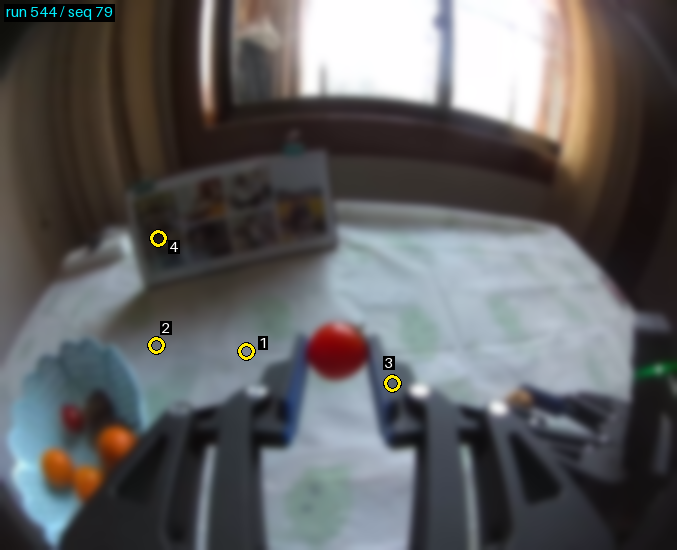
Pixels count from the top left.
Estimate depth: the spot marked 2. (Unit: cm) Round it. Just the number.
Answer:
23
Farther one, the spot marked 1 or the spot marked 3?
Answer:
spot marked 1
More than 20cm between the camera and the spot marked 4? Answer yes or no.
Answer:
yes
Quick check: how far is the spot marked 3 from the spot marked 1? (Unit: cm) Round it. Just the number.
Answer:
19
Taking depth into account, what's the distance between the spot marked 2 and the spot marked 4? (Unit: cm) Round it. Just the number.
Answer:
15
